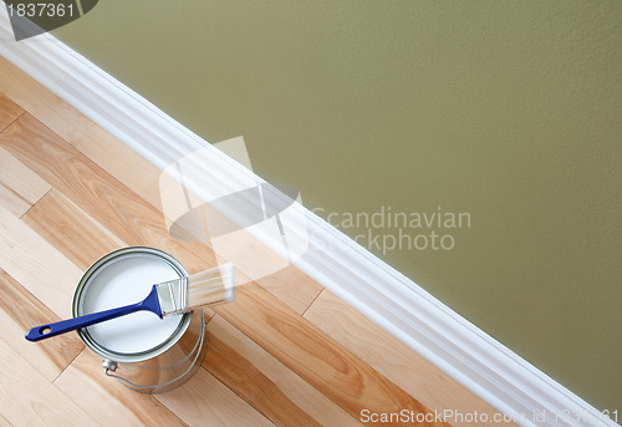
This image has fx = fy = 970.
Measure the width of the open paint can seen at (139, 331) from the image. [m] 0.18 metres
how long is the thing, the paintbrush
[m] 0.30 metres
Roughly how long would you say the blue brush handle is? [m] 0.19 metres
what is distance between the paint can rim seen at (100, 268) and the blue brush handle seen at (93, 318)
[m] 0.08 metres
